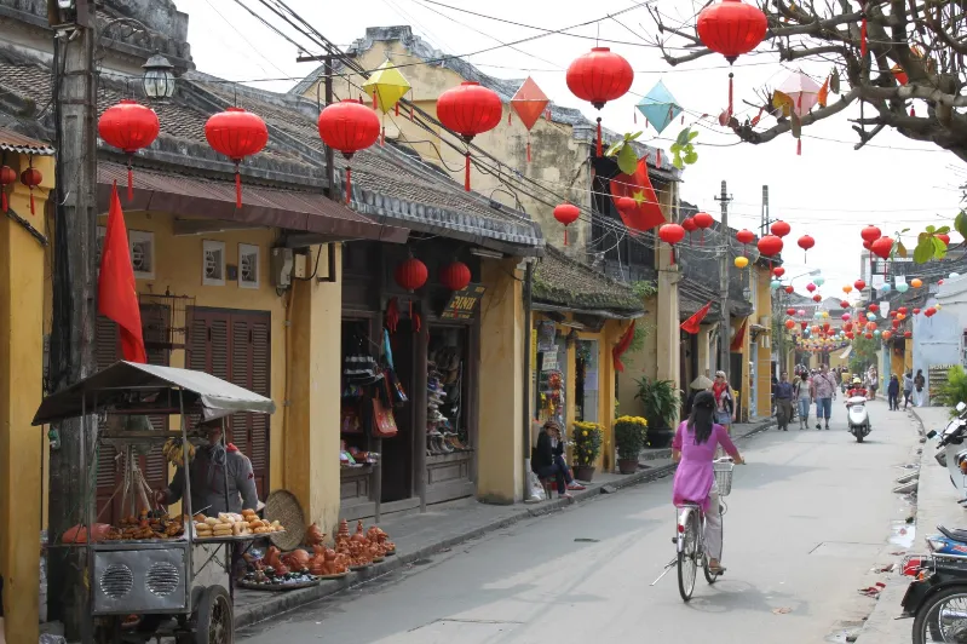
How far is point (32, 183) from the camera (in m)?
9.20
